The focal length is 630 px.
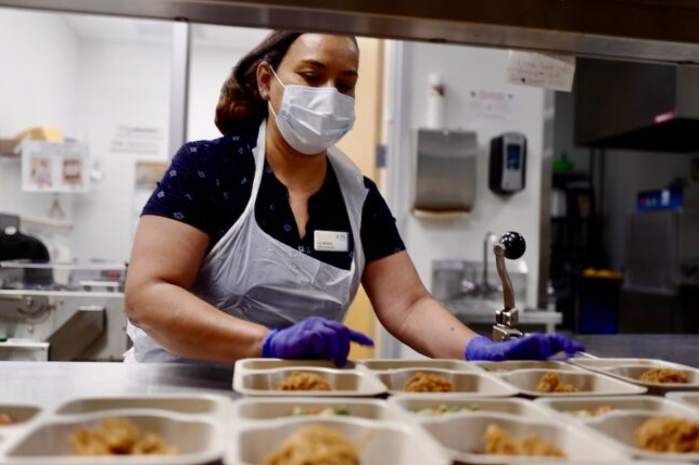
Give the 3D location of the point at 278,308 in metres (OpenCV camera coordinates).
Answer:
(-0.20, 0.22, 1.79)

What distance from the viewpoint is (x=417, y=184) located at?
3.62m

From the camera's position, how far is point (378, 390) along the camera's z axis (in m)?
1.15

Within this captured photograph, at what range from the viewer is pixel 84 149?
14.6 ft

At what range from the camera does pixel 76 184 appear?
4412mm

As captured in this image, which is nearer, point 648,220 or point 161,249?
point 161,249

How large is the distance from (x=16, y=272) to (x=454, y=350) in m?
2.01

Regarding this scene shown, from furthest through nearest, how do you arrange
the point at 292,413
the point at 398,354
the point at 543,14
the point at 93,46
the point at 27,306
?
the point at 93,46 > the point at 398,354 > the point at 27,306 > the point at 543,14 > the point at 292,413

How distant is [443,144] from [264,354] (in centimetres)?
248

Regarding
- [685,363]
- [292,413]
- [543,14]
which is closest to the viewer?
[292,413]

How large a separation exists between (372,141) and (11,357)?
236 centimetres

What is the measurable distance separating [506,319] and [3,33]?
167 inches

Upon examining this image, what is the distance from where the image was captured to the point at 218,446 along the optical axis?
0.85m

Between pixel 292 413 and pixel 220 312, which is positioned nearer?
pixel 292 413

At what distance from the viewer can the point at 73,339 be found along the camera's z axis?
2.61 meters

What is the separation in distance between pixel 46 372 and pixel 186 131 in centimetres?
263

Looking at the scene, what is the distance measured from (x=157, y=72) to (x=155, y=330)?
15.8ft

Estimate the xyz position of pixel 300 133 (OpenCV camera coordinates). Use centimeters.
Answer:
(-14, -28, 180)

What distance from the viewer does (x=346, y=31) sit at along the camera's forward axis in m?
1.30

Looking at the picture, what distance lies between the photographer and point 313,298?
5.85 feet

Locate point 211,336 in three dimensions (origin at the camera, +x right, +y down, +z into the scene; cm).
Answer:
(-32, 24, 146)

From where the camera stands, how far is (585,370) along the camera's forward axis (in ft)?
4.66

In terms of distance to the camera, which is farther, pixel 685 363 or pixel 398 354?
pixel 398 354
